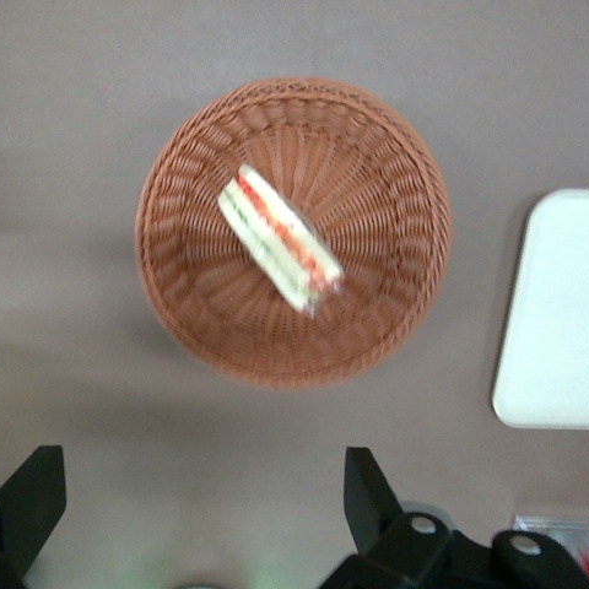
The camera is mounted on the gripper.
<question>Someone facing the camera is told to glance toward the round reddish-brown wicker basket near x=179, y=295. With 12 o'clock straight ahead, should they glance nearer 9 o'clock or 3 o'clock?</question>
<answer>3 o'clock</answer>
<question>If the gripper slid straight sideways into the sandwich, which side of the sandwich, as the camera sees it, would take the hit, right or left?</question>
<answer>left</answer>
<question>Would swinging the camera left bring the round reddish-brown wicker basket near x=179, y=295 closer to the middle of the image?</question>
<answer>yes</answer>
